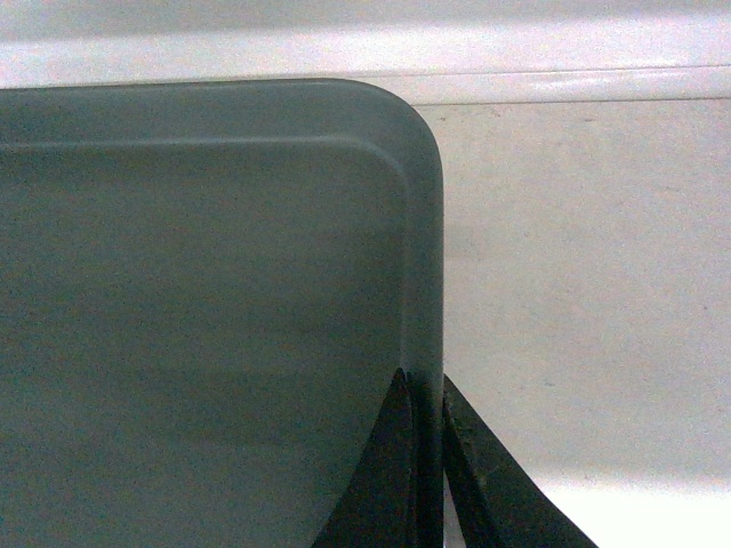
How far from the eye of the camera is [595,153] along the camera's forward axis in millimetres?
249

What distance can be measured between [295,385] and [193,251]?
50 mm

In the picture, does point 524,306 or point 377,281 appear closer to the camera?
point 377,281

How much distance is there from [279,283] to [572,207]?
0.561 ft

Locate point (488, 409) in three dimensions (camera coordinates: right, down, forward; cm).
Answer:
(4.4, 5.0, 17.7)

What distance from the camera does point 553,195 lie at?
0.235 m

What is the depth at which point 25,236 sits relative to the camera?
13.6 centimetres

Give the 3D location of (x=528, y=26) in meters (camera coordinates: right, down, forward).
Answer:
(0.081, -0.134, 0.238)

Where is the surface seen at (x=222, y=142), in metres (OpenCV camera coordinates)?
(-0.048, -0.044, 0.143)

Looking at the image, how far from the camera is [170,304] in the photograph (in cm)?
11.8

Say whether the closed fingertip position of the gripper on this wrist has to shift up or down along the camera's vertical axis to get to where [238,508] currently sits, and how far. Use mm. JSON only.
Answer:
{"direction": "down", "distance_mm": 25}

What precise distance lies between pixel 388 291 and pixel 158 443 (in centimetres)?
6.3

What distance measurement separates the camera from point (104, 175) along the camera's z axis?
14.4 centimetres

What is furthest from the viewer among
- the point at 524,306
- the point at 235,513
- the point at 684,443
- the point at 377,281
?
the point at 524,306

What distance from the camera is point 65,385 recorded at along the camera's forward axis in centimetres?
11.0

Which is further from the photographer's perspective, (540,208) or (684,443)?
(540,208)

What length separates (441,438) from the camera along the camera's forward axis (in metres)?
0.078

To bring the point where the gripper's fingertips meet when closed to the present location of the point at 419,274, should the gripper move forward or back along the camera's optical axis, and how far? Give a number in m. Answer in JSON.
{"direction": "forward", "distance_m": 0.022}

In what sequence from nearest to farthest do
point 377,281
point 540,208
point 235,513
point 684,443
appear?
point 235,513 → point 377,281 → point 684,443 → point 540,208

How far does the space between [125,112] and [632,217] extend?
0.222 meters

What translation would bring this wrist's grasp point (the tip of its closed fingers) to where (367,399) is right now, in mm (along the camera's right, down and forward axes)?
(-11, 3, 1)

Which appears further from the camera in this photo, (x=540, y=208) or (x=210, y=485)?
(x=540, y=208)

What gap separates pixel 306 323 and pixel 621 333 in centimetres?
14.3

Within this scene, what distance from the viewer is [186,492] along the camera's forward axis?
0.098m

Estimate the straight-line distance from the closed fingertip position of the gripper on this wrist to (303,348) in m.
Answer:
0.028

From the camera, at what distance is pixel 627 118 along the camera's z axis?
0.260 meters
